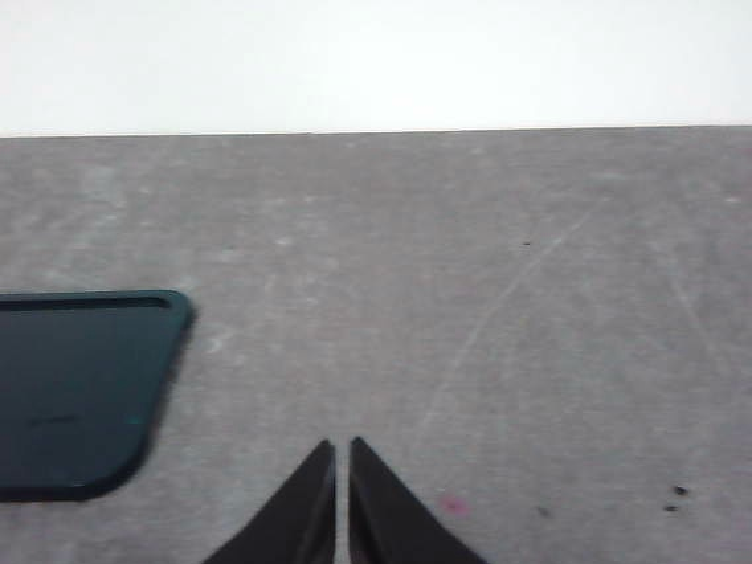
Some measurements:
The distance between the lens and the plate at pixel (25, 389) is 0.315 m.
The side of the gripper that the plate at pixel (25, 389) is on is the left.
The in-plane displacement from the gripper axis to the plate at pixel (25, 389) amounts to 0.165 m left and 0.078 m down.
